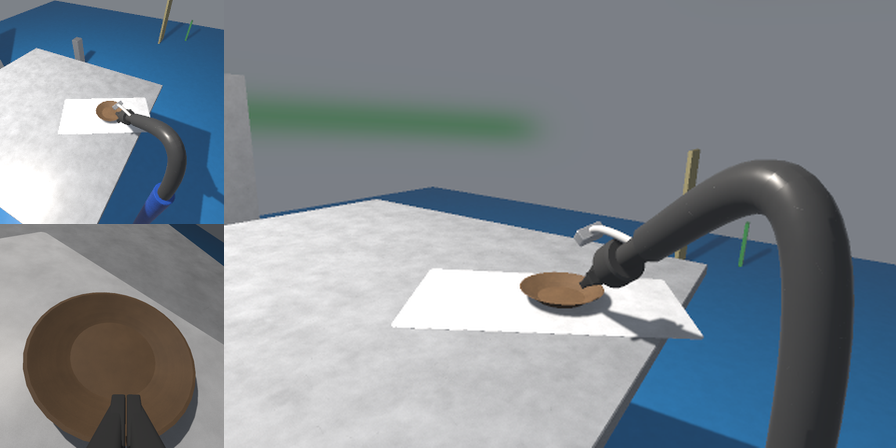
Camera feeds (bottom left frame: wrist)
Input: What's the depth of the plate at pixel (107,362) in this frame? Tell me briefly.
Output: Maybe 0.169 meters.
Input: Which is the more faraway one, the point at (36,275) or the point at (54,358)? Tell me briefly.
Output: The point at (36,275), I'd say.
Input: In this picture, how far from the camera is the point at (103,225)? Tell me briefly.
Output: Maybe 0.423 meters.
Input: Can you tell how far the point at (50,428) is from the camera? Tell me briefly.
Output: Depth: 0.129 meters.
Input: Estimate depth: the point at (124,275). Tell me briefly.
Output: Somewhere near 0.291 meters.
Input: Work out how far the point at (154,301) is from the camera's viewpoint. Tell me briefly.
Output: It's roughly 0.257 meters from the lens.
